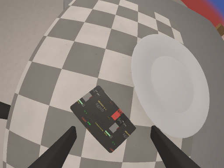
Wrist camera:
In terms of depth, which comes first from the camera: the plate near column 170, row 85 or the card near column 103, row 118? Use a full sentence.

The nearer to the camera, of the plate near column 170, row 85 and the card near column 103, row 118, is the card.

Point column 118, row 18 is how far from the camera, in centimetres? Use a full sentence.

In camera coordinates, point column 118, row 18 has a depth of 23.1 centimetres.

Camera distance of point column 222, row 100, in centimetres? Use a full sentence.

Measured from the camera, point column 222, row 100 is 24.5 centimetres away.

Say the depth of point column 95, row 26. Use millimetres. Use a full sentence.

Looking through the camera, point column 95, row 26 is about 204 millimetres away.

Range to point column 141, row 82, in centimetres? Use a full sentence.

Point column 141, row 82 appears at a camera distance of 16.4 centimetres.

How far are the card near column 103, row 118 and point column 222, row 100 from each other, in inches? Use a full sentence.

A string stretched from the card near column 103, row 118 to point column 222, row 100 would measure 16.0 inches.

